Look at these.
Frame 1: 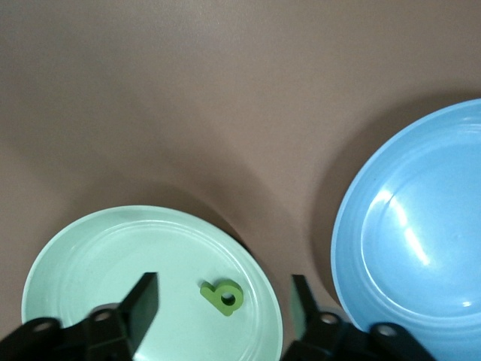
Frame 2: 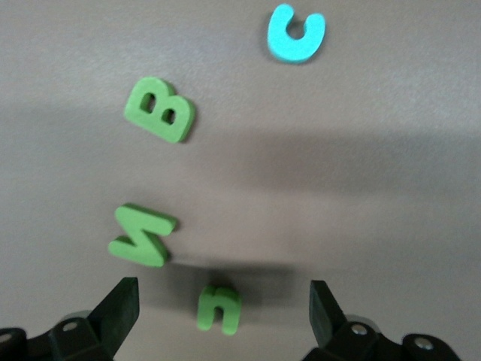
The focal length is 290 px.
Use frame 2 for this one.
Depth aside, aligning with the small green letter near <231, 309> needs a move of 4 mm to the right and 8 mm down.
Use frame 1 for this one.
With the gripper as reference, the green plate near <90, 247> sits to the left.
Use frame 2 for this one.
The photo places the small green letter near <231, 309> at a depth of 161 mm.
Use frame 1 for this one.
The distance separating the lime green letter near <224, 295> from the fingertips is 68 mm.
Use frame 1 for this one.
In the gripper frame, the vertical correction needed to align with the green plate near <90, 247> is 8 mm up.
